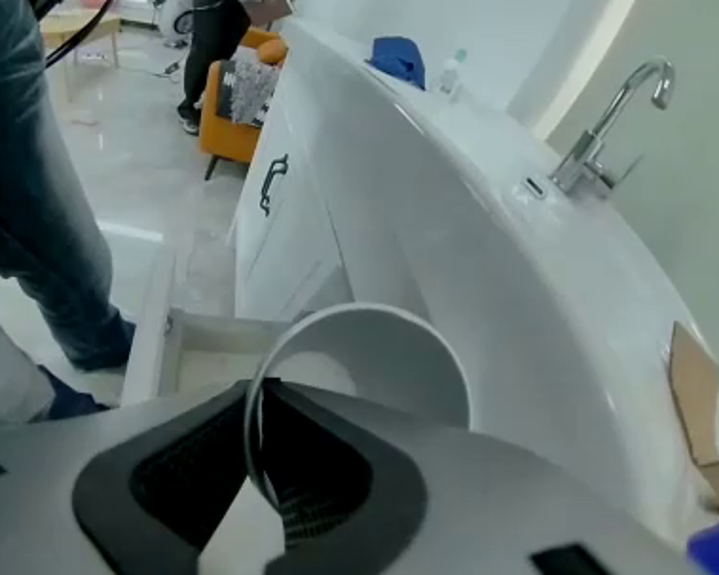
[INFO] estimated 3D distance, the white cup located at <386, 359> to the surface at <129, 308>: 89.0 cm
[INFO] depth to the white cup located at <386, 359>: 13.5 cm
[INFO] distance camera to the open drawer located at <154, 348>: 14.8 cm
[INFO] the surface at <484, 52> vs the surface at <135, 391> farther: the surface at <484, 52>
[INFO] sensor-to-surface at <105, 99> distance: 104.2 cm
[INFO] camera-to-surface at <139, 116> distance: 111.7 cm
